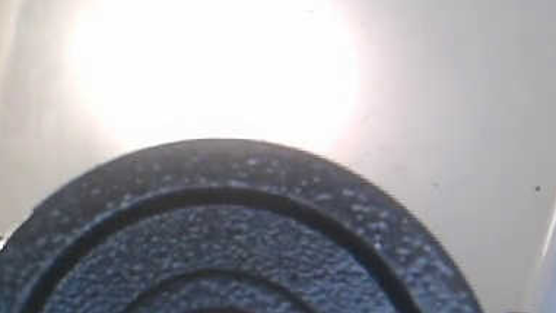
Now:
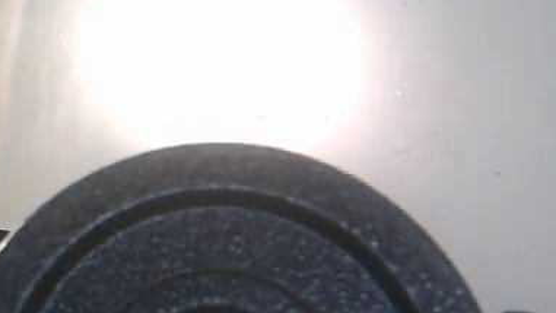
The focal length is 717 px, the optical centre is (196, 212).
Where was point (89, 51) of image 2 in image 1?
[80, 58]
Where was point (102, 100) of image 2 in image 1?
[90, 105]
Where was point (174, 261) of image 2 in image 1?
moved
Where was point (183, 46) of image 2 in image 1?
[167, 56]
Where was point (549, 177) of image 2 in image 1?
[478, 186]
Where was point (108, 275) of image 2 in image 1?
moved
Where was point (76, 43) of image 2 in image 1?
[68, 49]
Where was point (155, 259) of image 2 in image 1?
moved
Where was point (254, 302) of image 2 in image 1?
moved
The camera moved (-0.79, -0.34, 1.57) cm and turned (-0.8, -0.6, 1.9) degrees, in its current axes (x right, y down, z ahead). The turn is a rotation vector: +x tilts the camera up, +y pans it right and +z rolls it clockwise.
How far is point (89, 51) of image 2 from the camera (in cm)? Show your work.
Same point in image 1: (80, 58)
Lens distortion: small
Without the rotation = (80, 58) rotated by (0.8, 0.6, -1.9) degrees = (82, 52)
Shift in x = 82 - 89 = -7 px, too small to triangulate
Depth ≈ 53.7 cm
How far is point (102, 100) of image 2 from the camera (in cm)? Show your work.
Same point in image 1: (90, 105)
Lens distortion: small
Without the rotation = (90, 105) rotated by (0.8, 0.6, -1.9) degrees = (94, 98)
Shift in x = 94 - 102 = -8 px, too small to triangulate
Depth ≈ 49.4 cm
